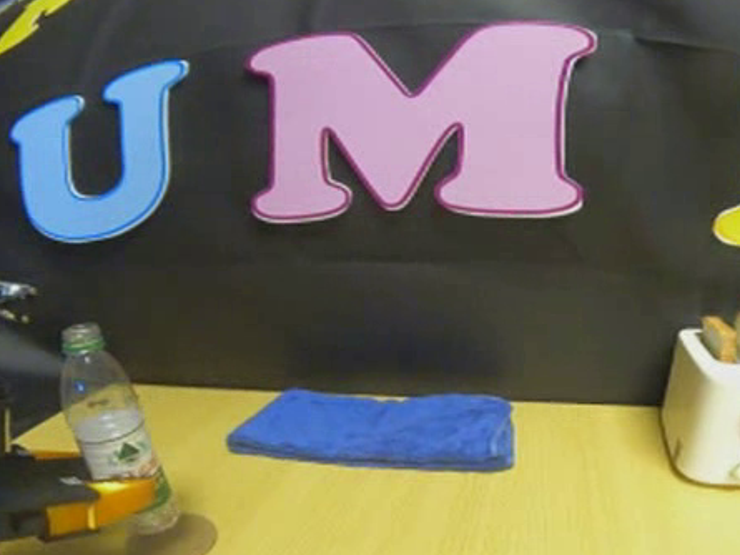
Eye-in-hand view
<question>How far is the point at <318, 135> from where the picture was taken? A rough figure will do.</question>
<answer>I'd say 22 inches.</answer>
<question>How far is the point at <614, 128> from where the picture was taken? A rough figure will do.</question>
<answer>I'd say 19 inches.</answer>
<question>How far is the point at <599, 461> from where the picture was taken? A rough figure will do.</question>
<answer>I'd say 19 inches.</answer>
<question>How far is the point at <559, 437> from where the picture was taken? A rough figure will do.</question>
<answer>I'd say 22 inches.</answer>
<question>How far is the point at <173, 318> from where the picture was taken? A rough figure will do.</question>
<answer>I'd say 30 inches.</answer>
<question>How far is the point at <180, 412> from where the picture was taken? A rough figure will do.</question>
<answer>I'd say 30 inches.</answer>
